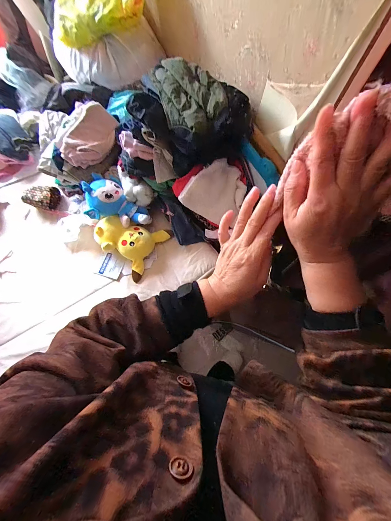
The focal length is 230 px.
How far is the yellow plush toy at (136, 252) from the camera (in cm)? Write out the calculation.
Edge pixels: (100, 220), (149, 255)
True size ≈ 25.1 cm
Size in the image = √((149 - 100)² + (255 - 220)²) = 60 px
Distance from the camera = focal length × true size / size in the image = 230 × 25.1 / 60 = 96.2 cm
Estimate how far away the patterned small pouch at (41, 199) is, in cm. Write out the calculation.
Edge pixels: (21, 196), (61, 200)
True size ≈ 18.2 cm
Size in the image = √((61 - 21)² + (200 - 196)²) = 40 px
Distance from the camera = focal length × true size / size in the image = 230 × 18.2 / 40 = 104.7 cm
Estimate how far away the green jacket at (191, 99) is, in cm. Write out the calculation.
Edge pixels: (157, 65), (211, 120)
True size ≈ 25.5 cm
Size in the image = √((211 - 157)² + (120 - 65)²) = 77 px
Distance from the camera = focal length × true size / size in the image = 230 × 25.5 / 77 = 76.2 cm
